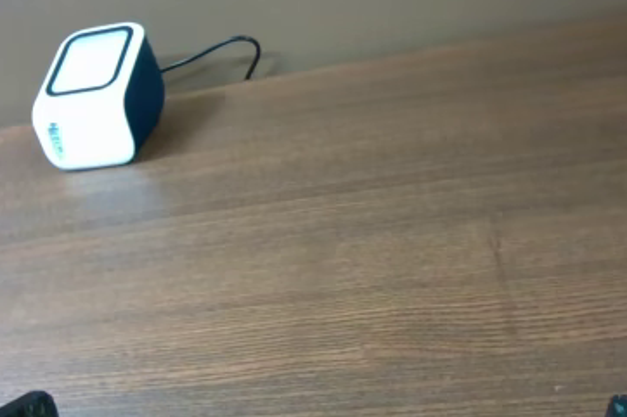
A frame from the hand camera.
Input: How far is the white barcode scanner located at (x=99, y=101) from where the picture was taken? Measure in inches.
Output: 18.4 inches
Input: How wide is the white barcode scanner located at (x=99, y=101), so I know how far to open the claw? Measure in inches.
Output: 4.4 inches
